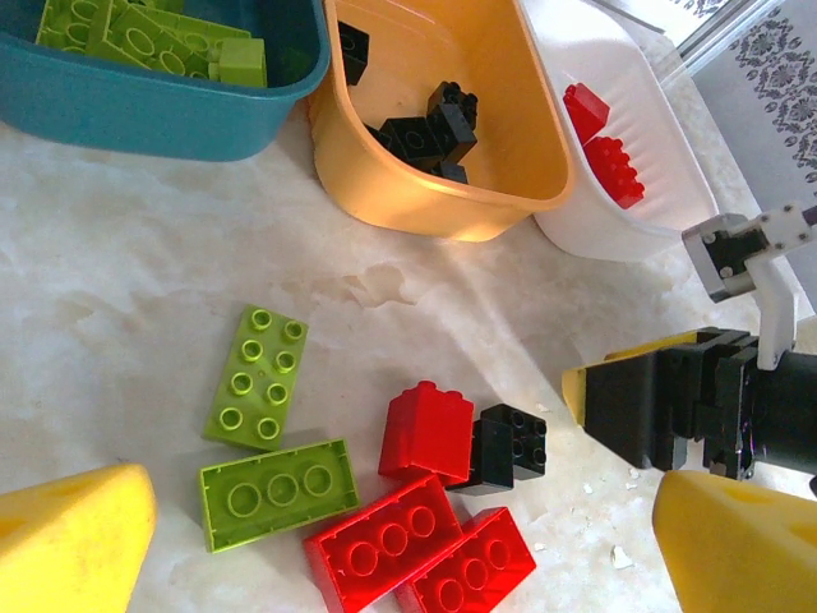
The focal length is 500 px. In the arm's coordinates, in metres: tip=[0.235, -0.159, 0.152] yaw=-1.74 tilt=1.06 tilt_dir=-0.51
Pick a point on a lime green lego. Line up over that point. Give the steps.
Lime green lego: pixel (259, 497)
Where the gripper would land: (233, 541)
Error right in the picture ≈ 0.007 m
Error up in the picture ≈ 0.016 m
Picture right, in the arm's axes = (cos(yaw), sin(yaw)) = (cos(-1.74), sin(-1.74)) = (-0.168, -0.986)
Picture up, in the arm's axes = (-sin(yaw), cos(yaw)) = (0.986, -0.168)
Move = error right * picture right + error up * picture up = 0.007 * (-0.168, -0.986) + 0.016 * (0.986, -0.168) = (0.015, -0.010) m
New position = tip + move = (0.235, -0.159) + (0.015, -0.010) = (0.250, -0.169) m
Length of the move = sqrt(0.015^2 + (-0.010)^2) = 0.018 m
Lined up to begin with (within 0.02 m)? 0.018 < 0.02, so yes
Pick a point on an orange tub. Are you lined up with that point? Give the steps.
Orange tub: pixel (475, 44)
Where the gripper would land: (233, 541)
Error right in the picture ≈ 0.126 m
Error up in the picture ≈ 0.369 m
Picture right, in the arm's axes = (cos(yaw), sin(yaw)) = (cos(-1.74), sin(-1.74)) = (-0.168, -0.986)
Picture up, in the arm's axes = (-sin(yaw), cos(yaw)) = (0.986, -0.168)
Move = error right * picture right + error up * picture up = 0.126 * (-0.168, -0.986) + 0.369 * (0.986, -0.168) = (0.343, -0.186) m
New position = tip + move = (0.235, -0.159) + (0.343, -0.186) = (0.578, -0.345) m
Length of the move = sqrt(0.343^2 + (-0.186)^2) = 0.390 m
Lined up (within 0.02 m)? 0.390 >= 0.02, so no
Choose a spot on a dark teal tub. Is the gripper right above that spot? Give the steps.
Dark teal tub: pixel (60, 96)
Where the gripper would land: (233, 541)
Error right in the picture ≈ -0.101 m
Error up in the picture ≈ 0.153 m
Picture right, in the arm's axes = (cos(yaw), sin(yaw)) = (cos(-1.74), sin(-1.74)) = (-0.168, -0.986)
Picture up, in the arm's axes = (-sin(yaw), cos(yaw)) = (0.986, -0.168)
Move = error right * picture right + error up * picture up = -0.101 * (-0.168, -0.986) + 0.153 * (0.986, -0.168) = (0.168, 0.074) m
New position = tip + move = (0.235, -0.159) + (0.168, 0.074) = (0.403, -0.085) m
Length of the move = sqrt(0.168^2 + 0.074^2) = 0.184 m
Lined up (within 0.02 m)? 0.184 >= 0.02, so no
